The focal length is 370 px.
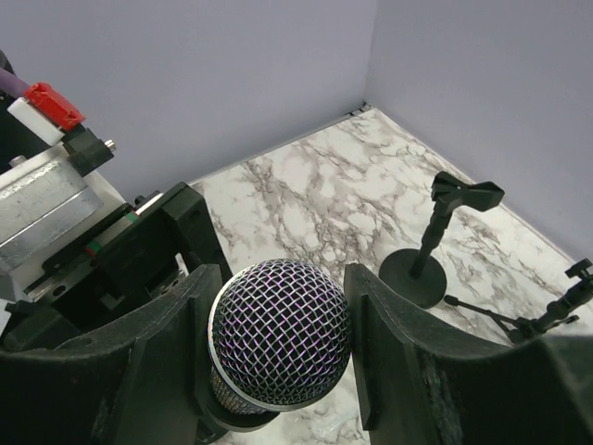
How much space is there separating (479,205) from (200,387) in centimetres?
41.3

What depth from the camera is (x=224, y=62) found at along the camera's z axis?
65.7cm

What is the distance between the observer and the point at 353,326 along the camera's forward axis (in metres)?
0.13

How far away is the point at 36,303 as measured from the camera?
6.48 inches

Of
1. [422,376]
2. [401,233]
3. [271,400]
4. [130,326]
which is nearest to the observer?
[422,376]

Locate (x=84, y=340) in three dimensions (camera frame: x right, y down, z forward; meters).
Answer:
(-0.044, 0.024, 0.075)

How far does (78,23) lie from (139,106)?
148 millimetres

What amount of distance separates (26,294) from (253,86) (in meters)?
0.64

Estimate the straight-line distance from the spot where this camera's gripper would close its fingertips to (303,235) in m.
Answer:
0.52

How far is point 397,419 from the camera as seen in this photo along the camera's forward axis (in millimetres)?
76

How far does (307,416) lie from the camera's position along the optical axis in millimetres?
485

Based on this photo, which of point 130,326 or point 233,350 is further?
point 233,350

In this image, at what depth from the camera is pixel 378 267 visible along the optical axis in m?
0.62

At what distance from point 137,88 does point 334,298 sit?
611 millimetres

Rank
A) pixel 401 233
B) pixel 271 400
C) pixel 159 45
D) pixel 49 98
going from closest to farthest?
1. pixel 271 400
2. pixel 49 98
3. pixel 159 45
4. pixel 401 233

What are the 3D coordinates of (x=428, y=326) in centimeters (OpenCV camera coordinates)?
(2.9, 2.3, 8.1)

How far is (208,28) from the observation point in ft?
1.97

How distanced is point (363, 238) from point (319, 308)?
1.819 feet

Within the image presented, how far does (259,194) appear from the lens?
728 millimetres

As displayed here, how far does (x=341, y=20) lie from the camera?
0.74m

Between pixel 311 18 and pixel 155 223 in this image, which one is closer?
pixel 155 223

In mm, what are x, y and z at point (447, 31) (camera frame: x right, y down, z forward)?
(269, -349, 650)

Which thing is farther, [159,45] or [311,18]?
[311,18]

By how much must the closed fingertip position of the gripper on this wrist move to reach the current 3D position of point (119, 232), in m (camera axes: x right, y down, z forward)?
(-0.084, -0.016, 0.033)

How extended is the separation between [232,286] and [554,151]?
648mm

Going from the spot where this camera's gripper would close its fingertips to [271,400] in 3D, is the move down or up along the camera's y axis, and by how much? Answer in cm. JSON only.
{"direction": "down", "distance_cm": 3.3}

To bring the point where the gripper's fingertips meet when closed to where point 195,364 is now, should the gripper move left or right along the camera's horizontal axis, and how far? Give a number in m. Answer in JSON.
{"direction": "left", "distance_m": 0.025}
